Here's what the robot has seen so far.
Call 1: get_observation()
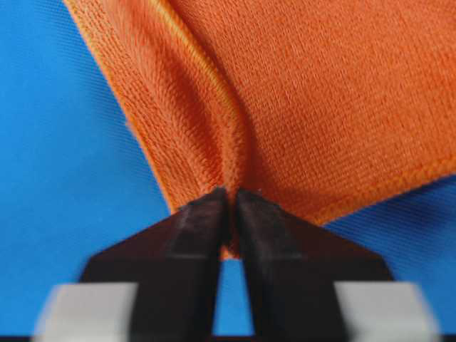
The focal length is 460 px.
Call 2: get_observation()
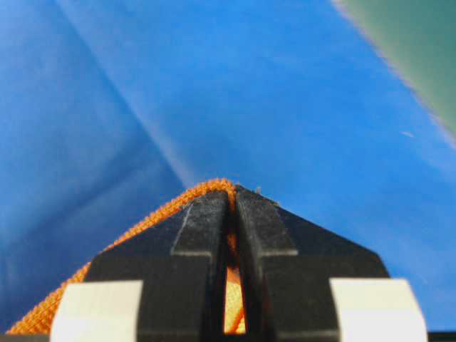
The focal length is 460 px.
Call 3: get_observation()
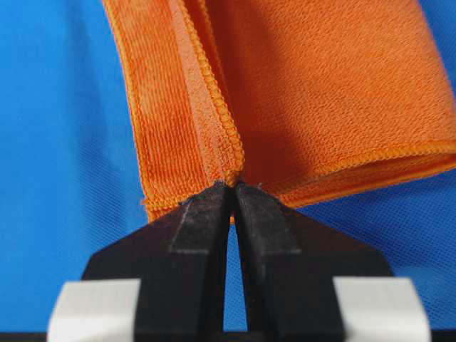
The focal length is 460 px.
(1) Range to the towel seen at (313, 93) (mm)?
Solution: approx. 178 millimetres
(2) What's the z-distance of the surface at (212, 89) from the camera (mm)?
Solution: approx. 161 millimetres
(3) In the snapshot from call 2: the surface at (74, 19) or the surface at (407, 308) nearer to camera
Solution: the surface at (407, 308)
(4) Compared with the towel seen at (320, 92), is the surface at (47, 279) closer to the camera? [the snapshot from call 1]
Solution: no
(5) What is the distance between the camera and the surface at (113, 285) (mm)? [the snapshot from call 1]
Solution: approx. 83 millimetres
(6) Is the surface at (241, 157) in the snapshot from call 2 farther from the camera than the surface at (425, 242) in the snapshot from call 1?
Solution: yes
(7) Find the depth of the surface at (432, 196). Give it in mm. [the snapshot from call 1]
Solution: approx. 153 millimetres
